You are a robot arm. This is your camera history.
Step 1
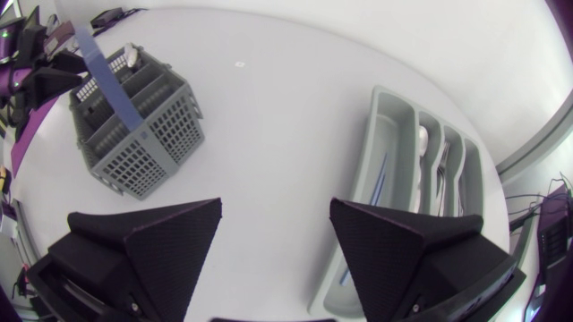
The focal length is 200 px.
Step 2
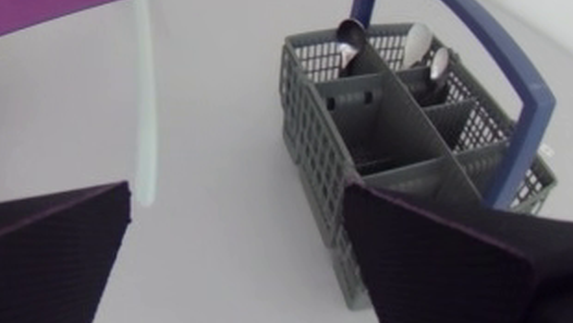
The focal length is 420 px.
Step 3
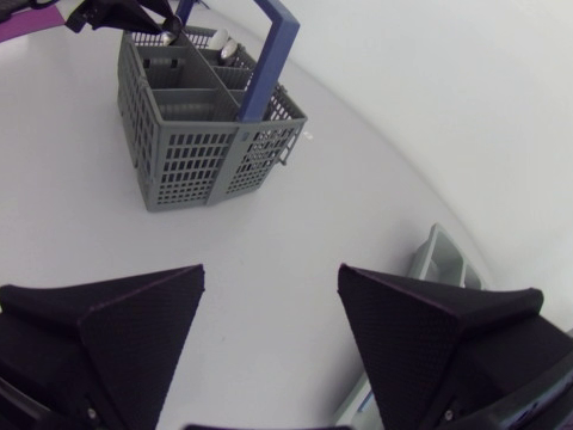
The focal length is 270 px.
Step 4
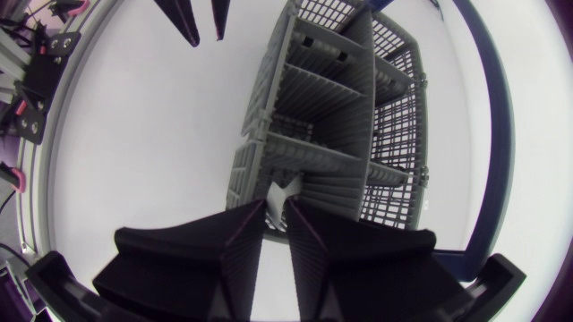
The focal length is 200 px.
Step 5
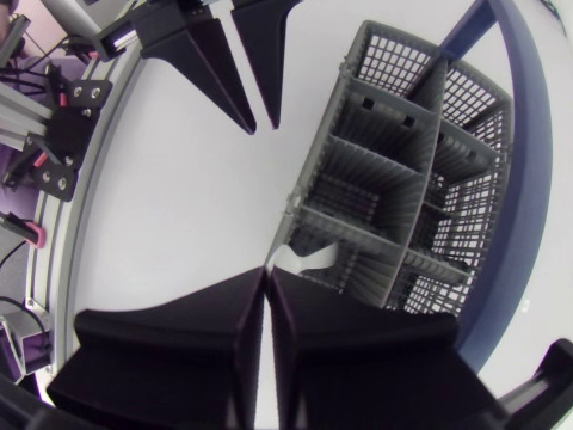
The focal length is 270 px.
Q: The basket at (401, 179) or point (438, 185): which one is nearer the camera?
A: Going with the basket at (401, 179).
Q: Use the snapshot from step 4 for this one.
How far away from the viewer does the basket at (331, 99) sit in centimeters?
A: The camera is 17.0 cm from the basket at (331, 99).
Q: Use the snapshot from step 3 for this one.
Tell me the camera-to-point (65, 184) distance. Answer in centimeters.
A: I'd say 21.3 cm.
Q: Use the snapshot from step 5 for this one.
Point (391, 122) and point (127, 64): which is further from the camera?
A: Point (127, 64) is further away.
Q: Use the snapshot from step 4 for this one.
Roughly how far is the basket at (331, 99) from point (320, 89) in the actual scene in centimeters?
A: The distance is about 1.7 cm.
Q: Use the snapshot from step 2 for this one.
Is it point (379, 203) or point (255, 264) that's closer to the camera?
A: Point (379, 203) is in front.
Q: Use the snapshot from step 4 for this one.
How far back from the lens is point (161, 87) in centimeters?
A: 20.6 cm, roughly.
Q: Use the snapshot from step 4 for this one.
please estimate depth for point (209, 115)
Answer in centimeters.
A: About 21.9 cm from the camera.
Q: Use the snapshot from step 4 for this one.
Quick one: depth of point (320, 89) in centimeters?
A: About 15.9 cm.
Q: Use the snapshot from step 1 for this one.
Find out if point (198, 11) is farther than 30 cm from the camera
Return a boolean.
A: true
